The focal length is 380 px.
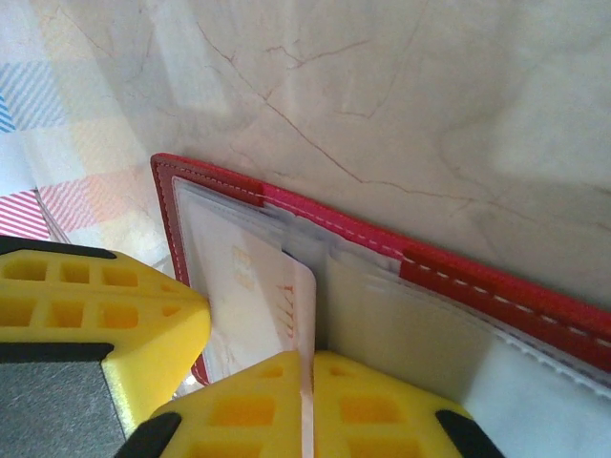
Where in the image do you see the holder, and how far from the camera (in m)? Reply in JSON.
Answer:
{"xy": [496, 287], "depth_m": 0.054}

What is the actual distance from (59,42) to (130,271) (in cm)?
14.7

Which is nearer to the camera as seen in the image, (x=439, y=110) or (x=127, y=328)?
(x=439, y=110)

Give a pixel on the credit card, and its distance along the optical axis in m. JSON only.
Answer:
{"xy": [253, 287], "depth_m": 0.101}

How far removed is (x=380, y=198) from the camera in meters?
0.068

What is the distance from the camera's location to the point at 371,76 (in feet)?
0.201

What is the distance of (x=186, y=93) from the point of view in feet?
0.358

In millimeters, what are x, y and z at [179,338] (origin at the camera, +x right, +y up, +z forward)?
(-35, -31, 109)

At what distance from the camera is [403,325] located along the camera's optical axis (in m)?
0.069

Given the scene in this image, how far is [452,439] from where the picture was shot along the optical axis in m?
0.055

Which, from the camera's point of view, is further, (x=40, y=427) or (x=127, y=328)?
(x=127, y=328)

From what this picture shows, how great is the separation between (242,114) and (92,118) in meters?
0.141

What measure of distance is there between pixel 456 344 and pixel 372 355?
21 mm

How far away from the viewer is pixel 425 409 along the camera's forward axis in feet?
0.206

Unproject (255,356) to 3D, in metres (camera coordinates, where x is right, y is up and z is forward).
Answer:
(-0.014, -0.038, 0.112)

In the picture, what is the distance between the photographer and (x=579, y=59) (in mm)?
41

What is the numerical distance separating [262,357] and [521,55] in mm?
95

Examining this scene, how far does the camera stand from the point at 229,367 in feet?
0.425

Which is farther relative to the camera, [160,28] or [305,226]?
[160,28]
